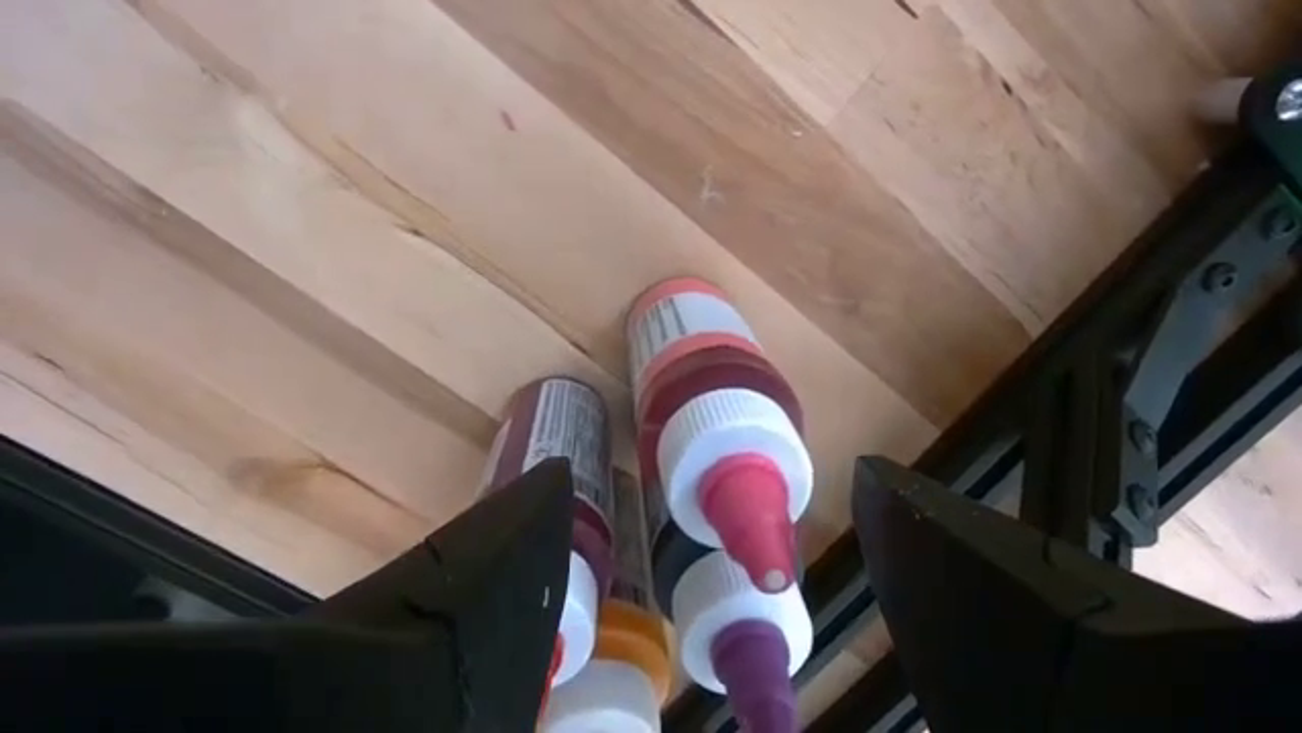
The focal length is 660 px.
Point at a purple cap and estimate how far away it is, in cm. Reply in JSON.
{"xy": [747, 650], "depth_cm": 12.4}
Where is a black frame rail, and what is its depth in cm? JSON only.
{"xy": [1154, 383], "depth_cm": 18.4}
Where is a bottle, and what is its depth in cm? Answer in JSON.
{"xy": [558, 424], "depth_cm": 17.6}
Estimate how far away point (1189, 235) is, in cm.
19.3
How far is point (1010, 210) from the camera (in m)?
0.201
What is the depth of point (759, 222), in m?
0.195
